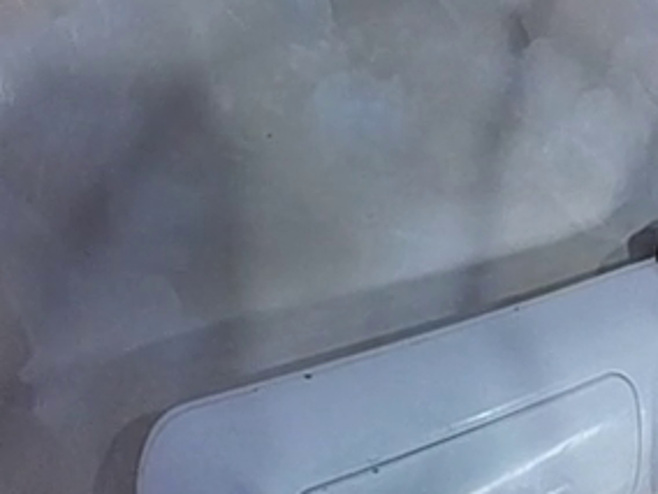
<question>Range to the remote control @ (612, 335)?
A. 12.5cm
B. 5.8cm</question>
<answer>A</answer>
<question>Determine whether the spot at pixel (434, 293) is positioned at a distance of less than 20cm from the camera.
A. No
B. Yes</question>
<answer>B</answer>
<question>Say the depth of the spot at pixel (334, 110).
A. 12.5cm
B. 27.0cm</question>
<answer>A</answer>
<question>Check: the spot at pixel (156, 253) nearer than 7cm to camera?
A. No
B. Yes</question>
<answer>A</answer>
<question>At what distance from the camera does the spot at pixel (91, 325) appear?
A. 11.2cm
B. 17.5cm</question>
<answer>A</answer>
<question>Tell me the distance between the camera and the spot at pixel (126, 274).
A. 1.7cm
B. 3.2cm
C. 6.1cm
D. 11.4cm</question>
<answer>D</answer>
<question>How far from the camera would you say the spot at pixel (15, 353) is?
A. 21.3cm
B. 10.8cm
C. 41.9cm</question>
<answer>B</answer>
